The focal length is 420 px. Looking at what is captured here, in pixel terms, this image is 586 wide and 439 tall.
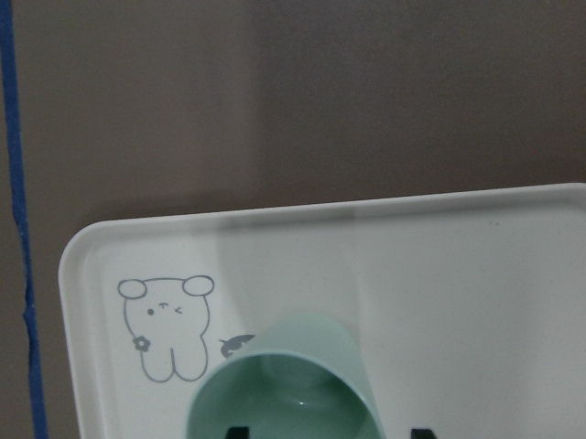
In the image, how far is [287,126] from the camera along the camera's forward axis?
234mm

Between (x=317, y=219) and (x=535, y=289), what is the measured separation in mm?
119

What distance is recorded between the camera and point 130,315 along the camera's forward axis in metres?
0.256

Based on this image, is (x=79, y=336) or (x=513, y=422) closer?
(x=513, y=422)

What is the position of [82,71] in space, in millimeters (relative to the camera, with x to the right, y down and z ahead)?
(-122, -87, 248)

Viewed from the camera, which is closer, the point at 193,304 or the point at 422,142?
the point at 422,142

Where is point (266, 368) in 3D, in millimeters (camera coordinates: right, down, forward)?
(-14, 86, 243)

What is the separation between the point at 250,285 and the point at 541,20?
0.672 ft

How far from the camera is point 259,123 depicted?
23.6cm

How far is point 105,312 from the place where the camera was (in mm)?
258

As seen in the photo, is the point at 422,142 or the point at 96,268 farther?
the point at 96,268

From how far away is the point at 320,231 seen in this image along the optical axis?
233 millimetres

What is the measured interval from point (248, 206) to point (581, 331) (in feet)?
0.617

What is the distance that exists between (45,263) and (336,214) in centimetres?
18.3

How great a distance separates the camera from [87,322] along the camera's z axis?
10.15 inches

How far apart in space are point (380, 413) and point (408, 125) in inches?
6.29

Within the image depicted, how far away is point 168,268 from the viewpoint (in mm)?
249

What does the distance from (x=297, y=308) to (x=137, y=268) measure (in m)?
0.097

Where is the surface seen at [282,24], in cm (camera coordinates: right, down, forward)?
(-0.5, -10.5, 22.9)

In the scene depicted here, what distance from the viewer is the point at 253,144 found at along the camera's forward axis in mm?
237

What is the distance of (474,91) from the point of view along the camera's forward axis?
21.8cm
